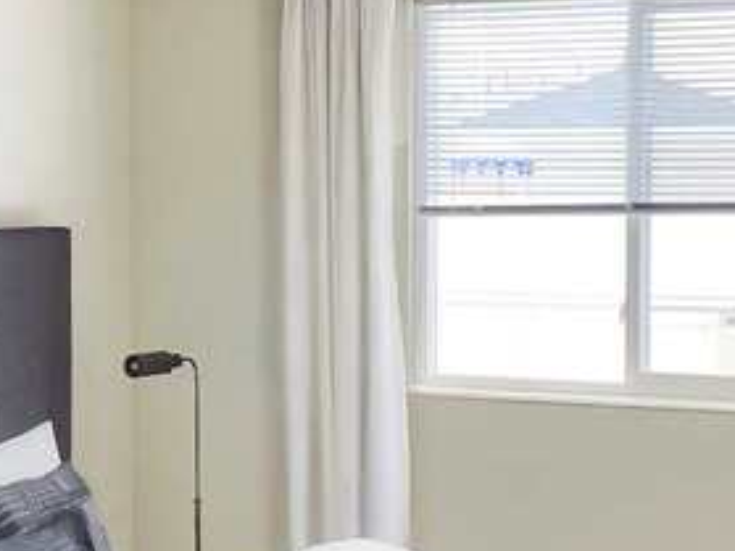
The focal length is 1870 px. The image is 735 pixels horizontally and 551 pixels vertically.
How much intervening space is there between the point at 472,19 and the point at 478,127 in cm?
31

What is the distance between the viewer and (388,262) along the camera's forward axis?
5.38 meters

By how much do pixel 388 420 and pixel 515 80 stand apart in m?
1.04

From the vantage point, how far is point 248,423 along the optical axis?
564 centimetres

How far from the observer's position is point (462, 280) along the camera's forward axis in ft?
18.0

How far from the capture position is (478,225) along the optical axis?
17.9 feet

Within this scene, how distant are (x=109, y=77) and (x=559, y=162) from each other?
1390 mm

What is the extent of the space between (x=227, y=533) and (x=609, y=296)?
1.39m

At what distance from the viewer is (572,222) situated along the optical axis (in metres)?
5.33

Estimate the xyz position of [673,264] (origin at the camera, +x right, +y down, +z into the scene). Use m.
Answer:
(0.85, -0.03, 5.22)

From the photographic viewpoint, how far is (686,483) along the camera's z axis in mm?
5104

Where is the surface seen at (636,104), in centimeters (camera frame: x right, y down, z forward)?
(75, -48, 522)

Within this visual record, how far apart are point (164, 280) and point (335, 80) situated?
0.85 metres

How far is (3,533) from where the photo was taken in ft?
13.9

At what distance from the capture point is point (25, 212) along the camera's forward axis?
17.2ft

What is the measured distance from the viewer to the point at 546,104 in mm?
5336

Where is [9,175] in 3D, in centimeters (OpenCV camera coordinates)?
(-99, -28, 518)

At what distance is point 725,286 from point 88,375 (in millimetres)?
1888
